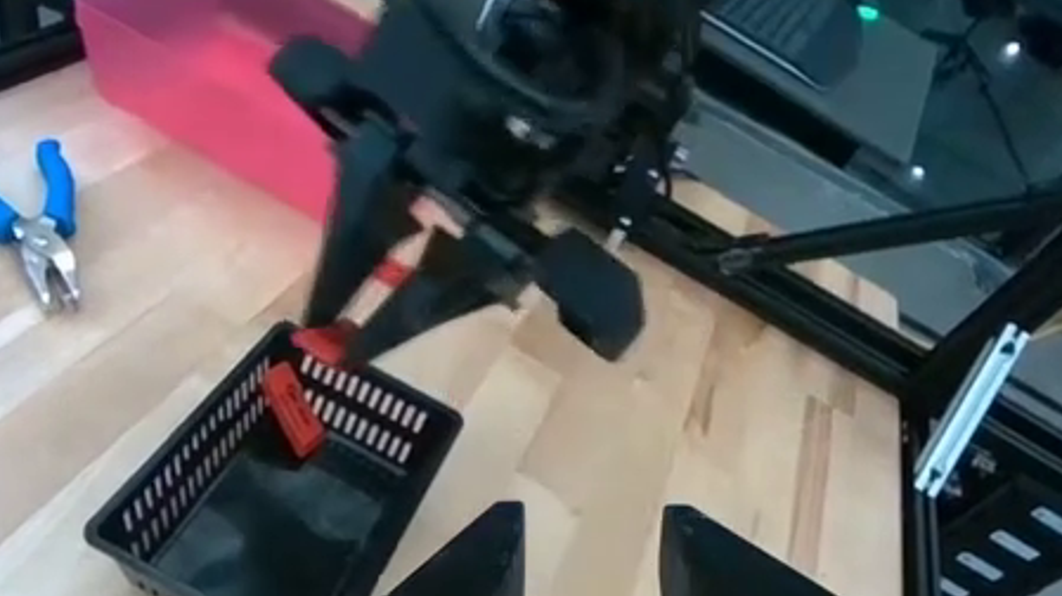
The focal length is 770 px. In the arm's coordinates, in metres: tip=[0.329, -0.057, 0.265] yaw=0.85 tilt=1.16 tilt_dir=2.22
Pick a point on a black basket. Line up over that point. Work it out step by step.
Black basket: at (251, 533)
Spot straight below the gripper: below the image
Gap right in the image ≈ -0.039 m
Gap up in the image ≈ 0.160 m
Image right, in the arm's axes = (cos(yaw), sin(yaw)) = (cos(0.85), sin(0.85)) = (0.660, 0.751)
Image up, in the arm's axes = (-sin(yaw), cos(yaw)) = (-0.751, 0.660)
Move = gap right * image right + gap up * image up = -0.039 * (0.660, 0.751) + 0.160 * (-0.751, 0.660) = (-0.146, 0.076) m
Target = tip + move = (0.329, -0.057) + (-0.146, 0.076) = (0.183, 0.019) m
Length of the move = sqrt((-0.146)^2 + 0.076^2) = 0.165 m
Lined up before the move (within 0.02 m)? 0.165 >= 0.02, so no
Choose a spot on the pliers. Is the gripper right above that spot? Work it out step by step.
Pliers: at (34, 232)
Spot straight below the gripper: below the image
Gap right in the image ≈ -0.201 m
Gap up in the image ≈ 0.311 m
Image right, in the arm's axes = (cos(yaw), sin(yaw)) = (cos(0.85), sin(0.85)) = (0.660, 0.751)
Image up, in the arm's axes = (-sin(yaw), cos(yaw)) = (-0.751, 0.660)
Move = gap right * image right + gap up * image up = -0.201 * (0.660, 0.751) + 0.311 * (-0.751, 0.660) = (-0.366, 0.054) m
Target = tip + move = (0.329, -0.057) + (-0.366, 0.054) = (-0.037, -0.003) m
Length of the move = sqrt((-0.366)^2 + 0.054^2) = 0.370 m
Lined up (within 0.02 m)? 0.370 >= 0.02, so no
